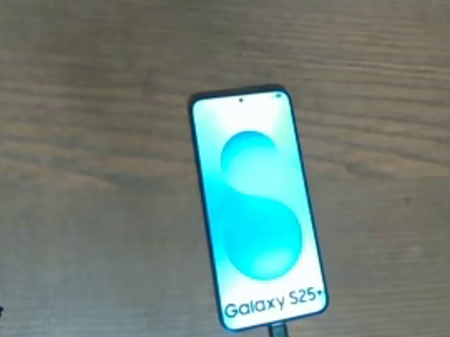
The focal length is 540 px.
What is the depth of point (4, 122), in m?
0.355
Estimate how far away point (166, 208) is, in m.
0.364
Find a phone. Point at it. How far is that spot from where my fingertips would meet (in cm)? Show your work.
Where the fingertips would meet: at (241, 285), depth ≈ 9.5 cm
Phone: at (269, 286), depth ≈ 35.7 cm
Forward = object depth - fingertip depth = 35.7 - 9.5 = 26.2 cm
Right of the fingertips ≈ 1.6 cm
Down from the fingertips ≈ 9.3 cm
Total distance = √(forward² + right² + down²) = √(26.2² + 1.6² + 9.3²) = 27.8 cm
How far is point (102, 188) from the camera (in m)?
0.357
